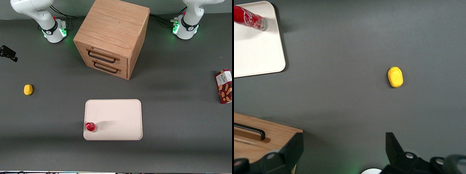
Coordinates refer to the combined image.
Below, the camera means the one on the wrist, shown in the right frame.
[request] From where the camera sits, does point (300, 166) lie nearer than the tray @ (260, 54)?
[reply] no
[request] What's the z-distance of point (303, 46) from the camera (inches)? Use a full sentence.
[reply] Measured from the camera, point (303, 46) is 21.8 in away.
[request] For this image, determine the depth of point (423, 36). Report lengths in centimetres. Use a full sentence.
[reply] The distance between the lens and point (423, 36) is 53.4 cm.
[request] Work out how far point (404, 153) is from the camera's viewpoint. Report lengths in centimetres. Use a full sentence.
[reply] The range from the camera to point (404, 153) is 9.7 cm.
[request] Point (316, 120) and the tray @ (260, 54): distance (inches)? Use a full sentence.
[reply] The 3D distance between point (316, 120) and the tray @ (260, 54) comes to 14.1 in.
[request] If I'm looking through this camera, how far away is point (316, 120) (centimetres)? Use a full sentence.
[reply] From where the picture was taken, point (316, 120) is about 60.9 cm away.
